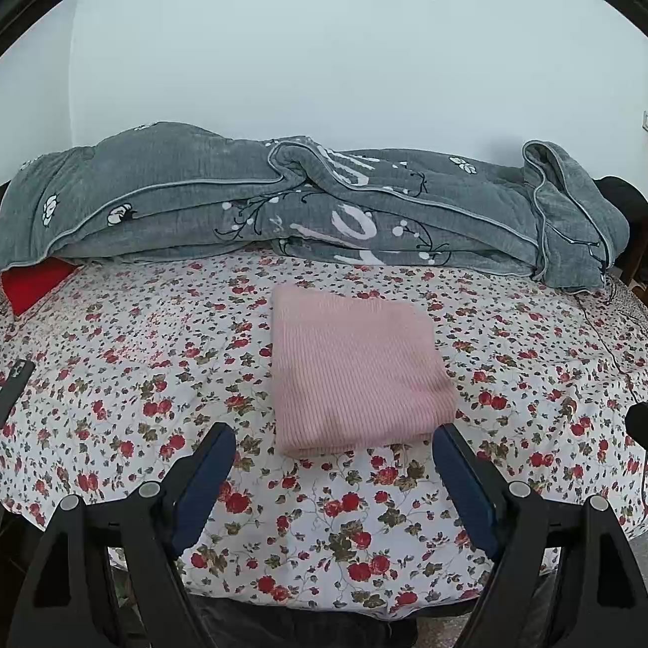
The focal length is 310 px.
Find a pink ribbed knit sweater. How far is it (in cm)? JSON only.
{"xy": [359, 374], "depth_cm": 32.3}
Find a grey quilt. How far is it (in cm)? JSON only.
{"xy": [165, 190], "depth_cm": 49.6}
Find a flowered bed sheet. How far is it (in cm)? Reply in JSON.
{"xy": [143, 356], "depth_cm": 39.8}
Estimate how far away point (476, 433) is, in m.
0.32
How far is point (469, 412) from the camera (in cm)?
34.8
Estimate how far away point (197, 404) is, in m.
0.34
